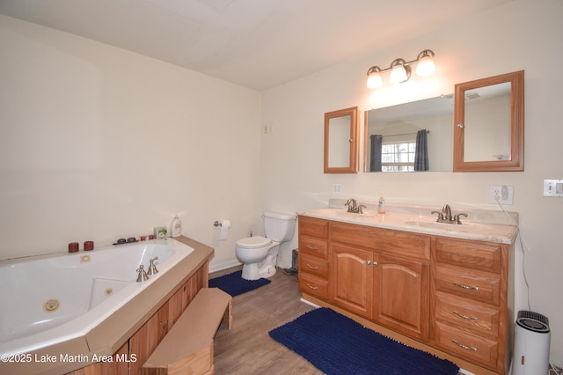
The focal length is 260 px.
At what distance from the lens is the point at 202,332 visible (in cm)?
141

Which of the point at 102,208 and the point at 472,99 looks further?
the point at 102,208

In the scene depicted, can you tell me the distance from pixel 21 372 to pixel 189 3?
207 cm

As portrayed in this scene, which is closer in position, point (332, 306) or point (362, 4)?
point (362, 4)

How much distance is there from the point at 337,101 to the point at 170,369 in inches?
100

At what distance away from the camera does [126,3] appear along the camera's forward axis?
1.75 metres

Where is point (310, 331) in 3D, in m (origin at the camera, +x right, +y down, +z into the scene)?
(0.21, 1.07, 1.91)

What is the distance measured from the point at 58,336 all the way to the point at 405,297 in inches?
72.3

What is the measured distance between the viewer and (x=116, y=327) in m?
1.06

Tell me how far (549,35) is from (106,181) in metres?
3.44

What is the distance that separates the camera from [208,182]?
3.06m

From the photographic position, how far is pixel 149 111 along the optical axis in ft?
8.43

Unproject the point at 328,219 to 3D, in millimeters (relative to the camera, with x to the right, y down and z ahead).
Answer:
(396, 270, 2152)

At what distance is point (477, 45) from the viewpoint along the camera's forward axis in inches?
72.0

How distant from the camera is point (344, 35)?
2.12m

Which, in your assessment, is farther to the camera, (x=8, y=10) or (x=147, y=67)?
(x=147, y=67)

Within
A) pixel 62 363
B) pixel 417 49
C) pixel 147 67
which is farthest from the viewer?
pixel 147 67

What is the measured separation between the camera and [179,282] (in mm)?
1562

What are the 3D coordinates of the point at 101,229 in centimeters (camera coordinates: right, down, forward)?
(-162, 38, 230)

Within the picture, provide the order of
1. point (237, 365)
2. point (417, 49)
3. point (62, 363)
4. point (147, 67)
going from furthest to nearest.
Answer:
point (147, 67), point (417, 49), point (237, 365), point (62, 363)

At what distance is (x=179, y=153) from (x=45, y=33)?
1.37 meters

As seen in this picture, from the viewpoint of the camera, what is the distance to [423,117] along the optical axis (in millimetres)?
2084

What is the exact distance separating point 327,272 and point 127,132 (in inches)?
88.7
